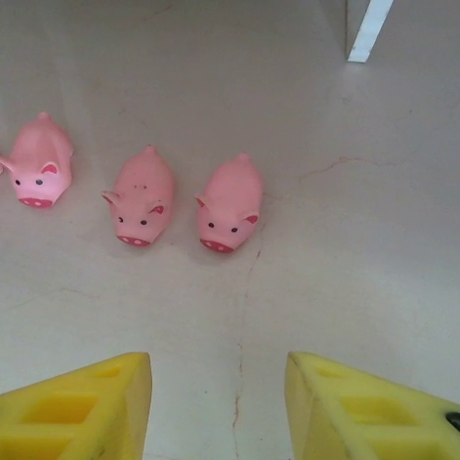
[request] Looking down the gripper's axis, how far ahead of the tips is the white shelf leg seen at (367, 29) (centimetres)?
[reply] 18.0 cm
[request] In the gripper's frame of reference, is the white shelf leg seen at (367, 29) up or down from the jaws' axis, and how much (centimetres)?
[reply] up: 7.9 cm
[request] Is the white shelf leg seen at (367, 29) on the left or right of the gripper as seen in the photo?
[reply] right
